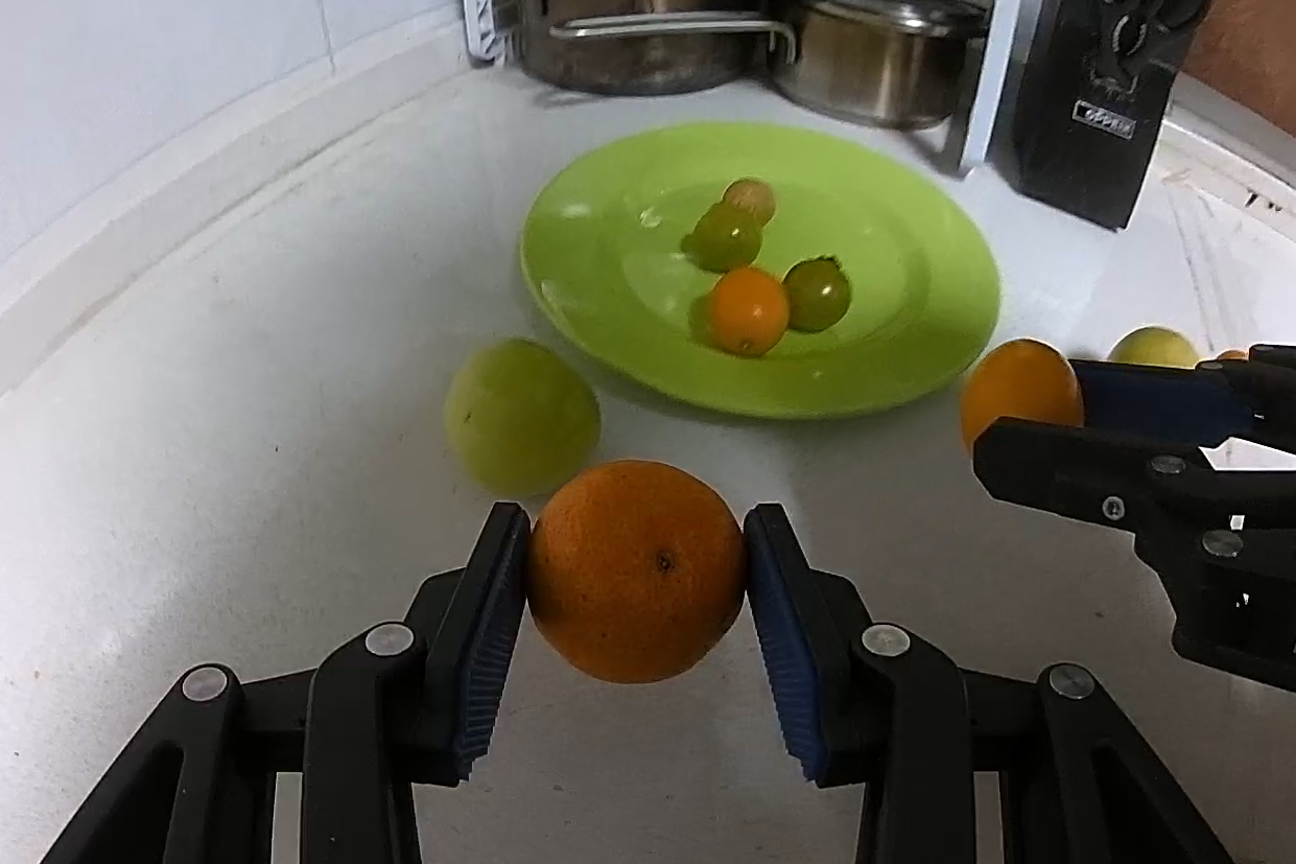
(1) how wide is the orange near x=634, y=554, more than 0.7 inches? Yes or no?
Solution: Yes.
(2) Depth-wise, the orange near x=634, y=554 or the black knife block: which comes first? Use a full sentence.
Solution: Between the orange near x=634, y=554 and the black knife block, the one that comes first in depth is the orange.
